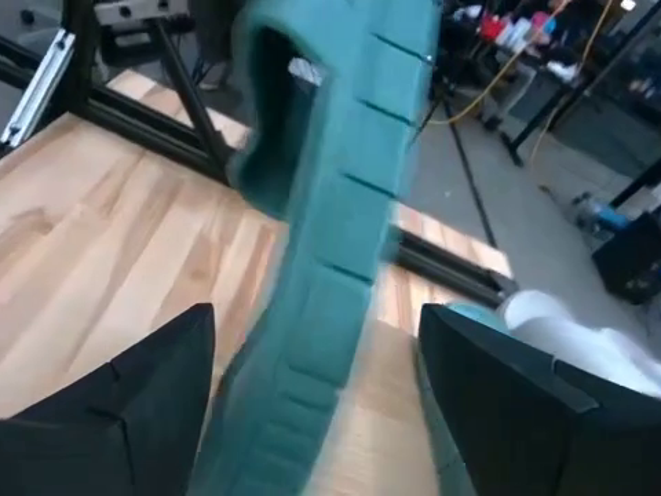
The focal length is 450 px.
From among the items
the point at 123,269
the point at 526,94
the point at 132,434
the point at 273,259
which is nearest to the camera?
the point at 132,434

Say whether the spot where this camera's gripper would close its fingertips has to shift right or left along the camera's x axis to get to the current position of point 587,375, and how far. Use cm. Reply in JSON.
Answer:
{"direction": "right", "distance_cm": 4.1}

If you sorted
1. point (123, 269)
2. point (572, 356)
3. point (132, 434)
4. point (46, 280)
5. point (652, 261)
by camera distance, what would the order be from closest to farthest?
point (132, 434), point (572, 356), point (46, 280), point (123, 269), point (652, 261)

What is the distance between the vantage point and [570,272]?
322.4 centimetres

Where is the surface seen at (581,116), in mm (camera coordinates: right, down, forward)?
(2384, -1257, 4496)

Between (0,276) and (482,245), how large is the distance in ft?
2.52

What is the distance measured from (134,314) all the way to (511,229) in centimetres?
319.2

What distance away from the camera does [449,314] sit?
101 millimetres

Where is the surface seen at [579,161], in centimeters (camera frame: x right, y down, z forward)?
(238.9, -83.5, 456.1)

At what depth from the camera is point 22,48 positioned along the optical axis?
1.923 ft

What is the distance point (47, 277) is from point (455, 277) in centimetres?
56.5

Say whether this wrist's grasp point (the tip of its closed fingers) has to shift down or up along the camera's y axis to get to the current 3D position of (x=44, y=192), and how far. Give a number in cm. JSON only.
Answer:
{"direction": "up", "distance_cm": 7.9}

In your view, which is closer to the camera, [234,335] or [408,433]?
[408,433]

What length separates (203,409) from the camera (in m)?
0.09

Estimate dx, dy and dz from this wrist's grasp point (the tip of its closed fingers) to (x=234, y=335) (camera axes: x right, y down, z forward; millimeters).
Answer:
(-101, 74, 354)

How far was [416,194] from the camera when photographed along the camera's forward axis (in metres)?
2.96

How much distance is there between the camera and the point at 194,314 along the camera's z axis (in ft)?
0.32

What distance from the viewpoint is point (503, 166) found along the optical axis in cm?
418.0

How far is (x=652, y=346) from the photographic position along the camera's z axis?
10.060ft

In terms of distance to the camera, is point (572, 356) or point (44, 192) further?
point (44, 192)

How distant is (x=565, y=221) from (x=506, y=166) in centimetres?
70.3

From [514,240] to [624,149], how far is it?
2068 mm

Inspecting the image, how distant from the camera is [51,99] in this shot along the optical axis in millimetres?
532

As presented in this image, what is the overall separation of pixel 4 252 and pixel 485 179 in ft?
12.12

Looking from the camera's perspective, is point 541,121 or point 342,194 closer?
point 342,194

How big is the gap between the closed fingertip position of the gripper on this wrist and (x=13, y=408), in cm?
33.1

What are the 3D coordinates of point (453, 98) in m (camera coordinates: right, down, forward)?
(1.160, -1.423, 4.381)
